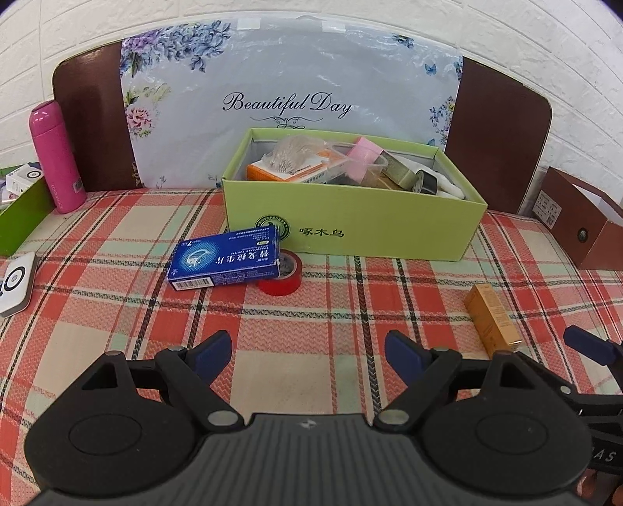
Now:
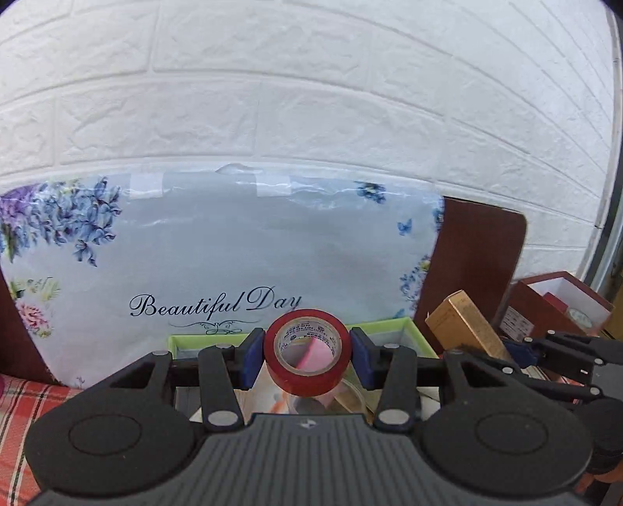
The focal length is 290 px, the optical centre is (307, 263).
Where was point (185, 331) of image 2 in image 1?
[261, 124]
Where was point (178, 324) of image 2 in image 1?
[257, 117]
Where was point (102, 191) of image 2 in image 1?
[218, 26]
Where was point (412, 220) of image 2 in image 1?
[436, 65]
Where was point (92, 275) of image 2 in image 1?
[200, 79]
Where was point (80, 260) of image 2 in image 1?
[193, 69]
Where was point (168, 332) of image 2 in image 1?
[249, 124]
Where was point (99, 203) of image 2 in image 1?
[215, 32]
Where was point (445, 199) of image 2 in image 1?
[464, 57]
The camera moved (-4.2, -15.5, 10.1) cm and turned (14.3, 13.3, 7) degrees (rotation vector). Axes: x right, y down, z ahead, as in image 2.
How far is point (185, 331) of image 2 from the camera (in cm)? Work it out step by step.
Match in image 1: (261, 124)
Lens distortion: too large to triangulate
Depth by eye ≈ 27.2 cm
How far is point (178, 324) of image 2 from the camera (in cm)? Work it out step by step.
Match in image 1: (257, 117)
Lens distortion: too large to triangulate
Depth by eye ≈ 26.5 cm
